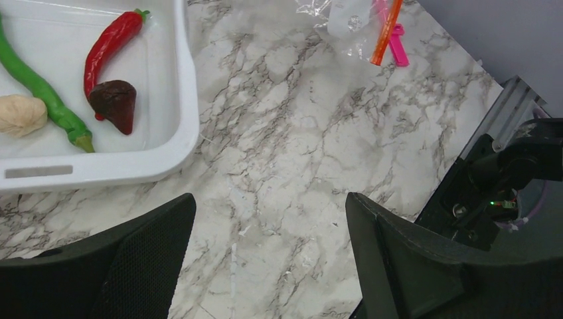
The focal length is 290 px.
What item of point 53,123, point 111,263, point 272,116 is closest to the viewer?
point 111,263

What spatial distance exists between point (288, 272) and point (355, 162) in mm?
193

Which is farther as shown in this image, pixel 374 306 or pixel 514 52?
pixel 514 52

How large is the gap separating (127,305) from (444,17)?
79.7 cm

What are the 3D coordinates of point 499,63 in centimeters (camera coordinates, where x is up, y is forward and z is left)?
(22.5, 64.3, -48.7)

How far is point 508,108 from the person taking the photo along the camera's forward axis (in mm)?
604

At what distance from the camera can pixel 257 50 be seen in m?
0.459

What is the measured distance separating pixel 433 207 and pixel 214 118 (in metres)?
0.370

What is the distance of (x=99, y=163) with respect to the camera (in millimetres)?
206

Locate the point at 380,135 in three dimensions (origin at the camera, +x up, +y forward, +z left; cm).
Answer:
(4.7, 47.9, -16.0)

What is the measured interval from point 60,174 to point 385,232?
214 mm

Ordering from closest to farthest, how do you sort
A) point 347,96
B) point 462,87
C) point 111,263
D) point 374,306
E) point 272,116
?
point 111,263 < point 374,306 < point 272,116 < point 347,96 < point 462,87

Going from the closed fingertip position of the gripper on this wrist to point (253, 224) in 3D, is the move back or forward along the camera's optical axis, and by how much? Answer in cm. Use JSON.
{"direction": "forward", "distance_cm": 22.2}

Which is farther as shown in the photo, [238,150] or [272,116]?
[272,116]

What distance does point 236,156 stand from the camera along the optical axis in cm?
39.3

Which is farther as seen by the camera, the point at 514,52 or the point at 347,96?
the point at 514,52

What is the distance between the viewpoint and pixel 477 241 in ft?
1.525

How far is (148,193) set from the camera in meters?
0.346

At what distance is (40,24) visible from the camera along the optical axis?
367 millimetres

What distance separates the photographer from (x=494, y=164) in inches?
17.72

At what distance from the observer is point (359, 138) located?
0.465m

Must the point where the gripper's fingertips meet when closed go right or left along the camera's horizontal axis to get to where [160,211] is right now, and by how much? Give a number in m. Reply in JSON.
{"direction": "left", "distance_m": 0.041}

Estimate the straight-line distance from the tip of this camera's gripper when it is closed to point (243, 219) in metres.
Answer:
0.232

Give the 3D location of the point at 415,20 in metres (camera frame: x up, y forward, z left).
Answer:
(0.302, 0.605, -0.280)

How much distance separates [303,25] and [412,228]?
0.488m

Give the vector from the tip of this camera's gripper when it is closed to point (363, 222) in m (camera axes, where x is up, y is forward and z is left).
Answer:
(-0.006, -0.029, -0.040)

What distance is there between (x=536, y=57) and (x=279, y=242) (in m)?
0.659
